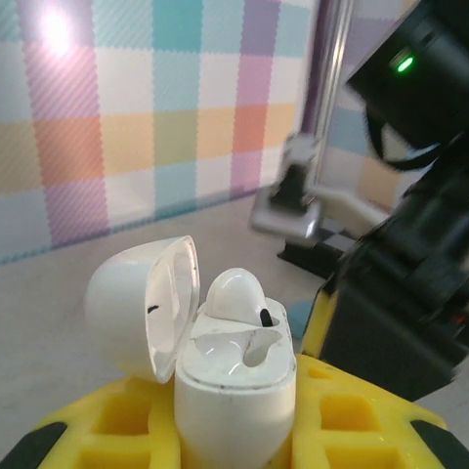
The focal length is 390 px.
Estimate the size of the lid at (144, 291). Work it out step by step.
Actual size ≈ 2.4 cm
Opposite edges: (119, 367), (161, 241)
Size in the image = √((161 − 119)² + (367 − 241)²) = 133 px
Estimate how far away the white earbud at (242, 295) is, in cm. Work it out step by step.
Actual size ≈ 1.2 cm
Opposite edges: (209, 289), (265, 300)
Size in the image = √((265 − 209)² + (300 − 289)²) = 57 px
Distance from the camera = focal length × actual size ÷ size in the image = 390 × 1.2 ÷ 57 = 8.2 cm
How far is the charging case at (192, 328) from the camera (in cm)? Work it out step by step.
Actual size ≈ 4.1 cm
Opposite edges: (131, 249), (282, 446)
Size in the image = √((282 − 131)² + (446 − 249)²) = 248 px
Distance from the camera = focal length × actual size ÷ size in the image = 390 × 4.1 ÷ 248 = 6.4 cm
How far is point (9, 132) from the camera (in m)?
0.462
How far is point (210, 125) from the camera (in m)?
0.676
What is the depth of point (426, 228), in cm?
19.6
